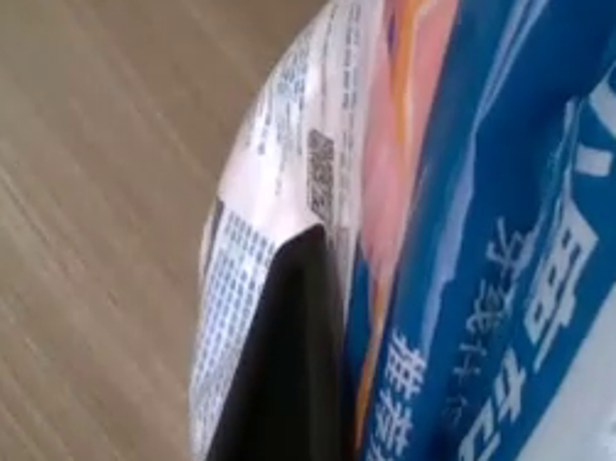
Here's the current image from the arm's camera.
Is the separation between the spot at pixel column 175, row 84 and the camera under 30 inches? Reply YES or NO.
YES
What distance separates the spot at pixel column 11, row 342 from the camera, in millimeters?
about 308 millimeters
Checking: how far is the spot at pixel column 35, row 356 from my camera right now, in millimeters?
about 310 millimeters
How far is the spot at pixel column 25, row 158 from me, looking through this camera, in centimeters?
about 34.2 centimeters
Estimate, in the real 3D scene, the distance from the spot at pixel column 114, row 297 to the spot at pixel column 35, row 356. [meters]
about 0.040 meters
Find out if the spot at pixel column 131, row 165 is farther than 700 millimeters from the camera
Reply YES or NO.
NO
